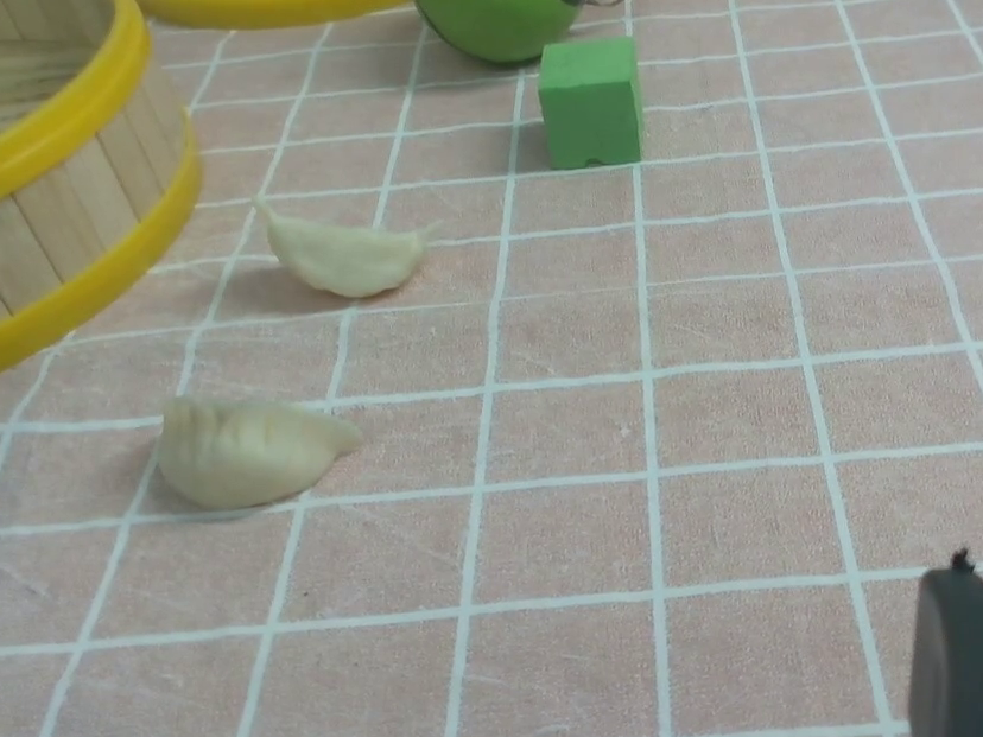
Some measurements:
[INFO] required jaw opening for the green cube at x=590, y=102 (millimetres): 36
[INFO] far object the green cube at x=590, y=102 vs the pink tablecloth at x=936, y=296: green cube
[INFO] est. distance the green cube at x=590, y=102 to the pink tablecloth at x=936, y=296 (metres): 0.146
